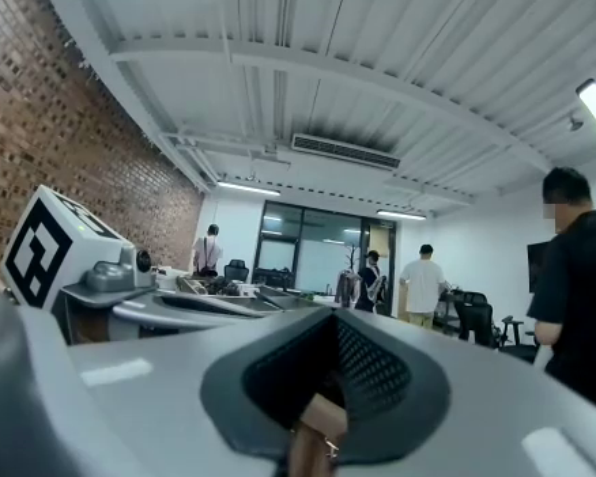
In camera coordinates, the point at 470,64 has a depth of 38.0 in.
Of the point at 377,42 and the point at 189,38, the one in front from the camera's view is the point at 377,42.
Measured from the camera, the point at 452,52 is 37.0 in away.
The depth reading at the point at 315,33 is 46.0 in.
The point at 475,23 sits 24.6 in from the camera.
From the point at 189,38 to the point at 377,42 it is 69.1 in.
